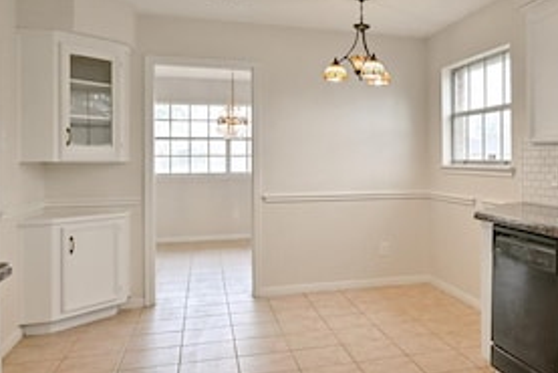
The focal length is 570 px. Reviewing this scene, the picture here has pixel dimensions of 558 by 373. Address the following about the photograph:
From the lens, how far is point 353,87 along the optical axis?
5460mm

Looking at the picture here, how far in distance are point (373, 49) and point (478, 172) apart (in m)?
1.68

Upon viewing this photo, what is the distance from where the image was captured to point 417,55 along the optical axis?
5549mm

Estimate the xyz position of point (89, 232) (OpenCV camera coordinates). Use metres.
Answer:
(-1.37, 0.32, 4.79)

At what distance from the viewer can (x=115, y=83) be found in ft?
16.1

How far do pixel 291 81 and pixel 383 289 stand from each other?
2147mm

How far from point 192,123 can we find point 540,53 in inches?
256

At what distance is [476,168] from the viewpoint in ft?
15.2

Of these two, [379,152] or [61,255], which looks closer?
[61,255]

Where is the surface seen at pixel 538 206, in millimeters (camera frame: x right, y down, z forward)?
(1624, 133, 3369)

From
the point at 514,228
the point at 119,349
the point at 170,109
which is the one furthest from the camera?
the point at 170,109

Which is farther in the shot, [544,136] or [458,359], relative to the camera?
[458,359]

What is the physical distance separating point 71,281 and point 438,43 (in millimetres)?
3686

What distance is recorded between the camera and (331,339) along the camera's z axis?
4132 mm

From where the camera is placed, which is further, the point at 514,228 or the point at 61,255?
the point at 61,255

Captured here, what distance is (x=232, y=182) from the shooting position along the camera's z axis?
29.5 ft

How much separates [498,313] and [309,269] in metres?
2.64

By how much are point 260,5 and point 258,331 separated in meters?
2.53

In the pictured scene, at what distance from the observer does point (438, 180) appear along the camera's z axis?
17.7 ft

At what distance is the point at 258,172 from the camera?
538 cm

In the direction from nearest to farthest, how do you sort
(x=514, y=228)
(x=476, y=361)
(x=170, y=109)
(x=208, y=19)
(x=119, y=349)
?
(x=514, y=228) → (x=476, y=361) → (x=119, y=349) → (x=208, y=19) → (x=170, y=109)

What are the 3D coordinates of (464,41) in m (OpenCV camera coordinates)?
(1.63, -1.28, 4.75)

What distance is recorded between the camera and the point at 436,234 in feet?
17.9
